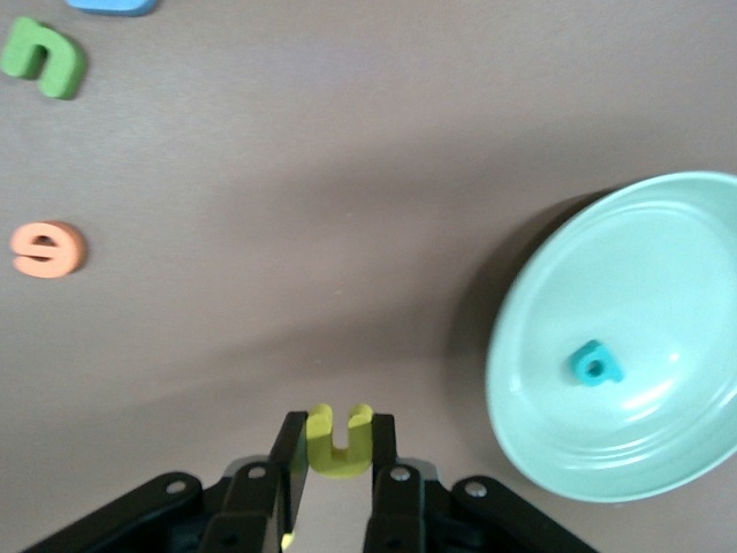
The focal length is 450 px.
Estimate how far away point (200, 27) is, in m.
0.191
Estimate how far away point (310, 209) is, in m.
0.220
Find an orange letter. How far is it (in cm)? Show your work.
Pixel: (50, 247)
Opposite edges: (48, 221), (48, 278)
Apparent span = 278 - 221 = 57 px
Physical span ≈ 2.6 cm
Distance from the camera = focal length × physical span / apparent span = 450 × 2.6 / 57 = 20.5 cm
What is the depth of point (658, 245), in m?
0.250
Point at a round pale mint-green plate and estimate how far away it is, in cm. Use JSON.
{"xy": [633, 279], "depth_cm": 25.4}
